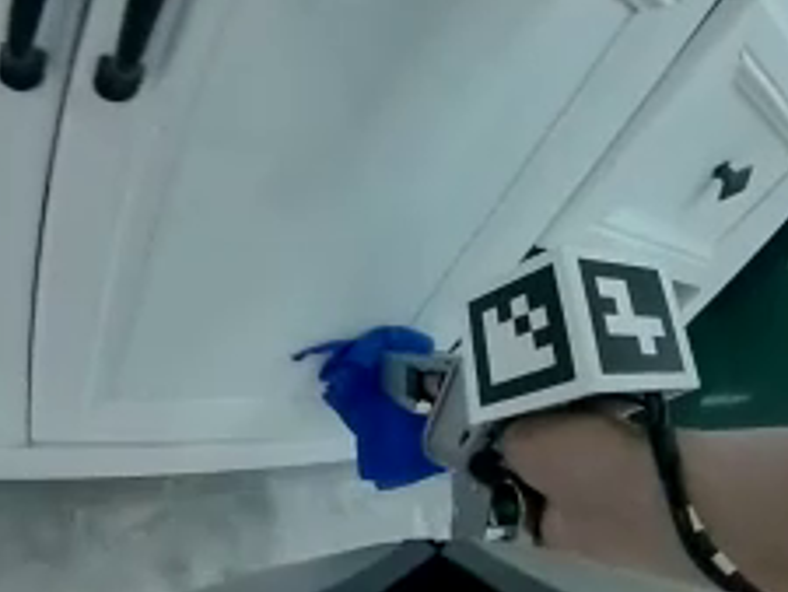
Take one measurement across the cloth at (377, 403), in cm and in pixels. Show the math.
Real size ≈ 10.8 cm
Opposite edges: (359, 337), (400, 489)
Size in the image = sqrt((400 - 359)^2 + (489 - 337)^2) = 157 px
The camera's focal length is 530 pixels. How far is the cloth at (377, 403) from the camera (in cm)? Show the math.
Depth = focal length * real size / size in the image = 530 * 10.8 / 157 = 36.5 cm
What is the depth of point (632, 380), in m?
0.200
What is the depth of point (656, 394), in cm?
21.0
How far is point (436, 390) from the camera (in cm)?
28.7
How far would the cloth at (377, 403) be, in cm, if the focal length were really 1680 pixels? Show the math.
Depth = focal length * real size / size in the image = 1680 * 10.8 / 157 = 115.6 cm
